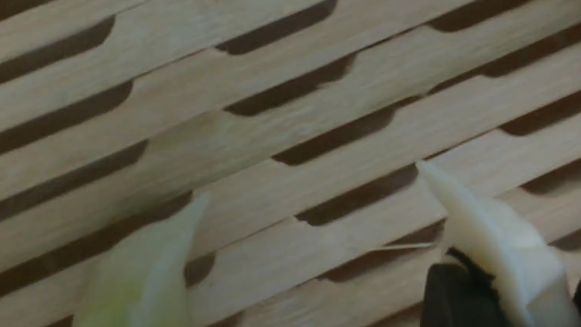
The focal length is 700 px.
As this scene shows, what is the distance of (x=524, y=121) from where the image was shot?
17.0 cm

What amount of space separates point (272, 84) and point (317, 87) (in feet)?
0.04

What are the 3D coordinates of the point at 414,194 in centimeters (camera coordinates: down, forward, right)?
(0.7, 16.6, 2.9)

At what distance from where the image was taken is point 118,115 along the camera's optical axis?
16.0 centimetres

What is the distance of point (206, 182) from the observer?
0.529ft

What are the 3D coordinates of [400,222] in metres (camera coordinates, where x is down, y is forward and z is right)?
(0.014, 0.166, 0.026)

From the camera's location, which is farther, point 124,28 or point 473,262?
point 124,28

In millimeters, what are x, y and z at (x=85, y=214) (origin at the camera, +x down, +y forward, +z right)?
(12, 158, -47)

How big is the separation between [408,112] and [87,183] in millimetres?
77

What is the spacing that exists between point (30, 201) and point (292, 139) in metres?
0.06

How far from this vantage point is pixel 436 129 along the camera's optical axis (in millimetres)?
167

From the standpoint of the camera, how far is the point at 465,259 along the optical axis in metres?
0.12

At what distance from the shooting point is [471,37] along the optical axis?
17.0 cm

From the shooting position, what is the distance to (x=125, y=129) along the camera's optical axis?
16.0cm

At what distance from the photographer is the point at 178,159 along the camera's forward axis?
0.16 metres

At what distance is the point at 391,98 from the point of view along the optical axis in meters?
0.17

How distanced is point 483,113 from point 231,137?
0.06 m

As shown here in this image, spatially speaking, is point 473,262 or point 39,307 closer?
point 473,262

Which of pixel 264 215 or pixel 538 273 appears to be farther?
pixel 264 215
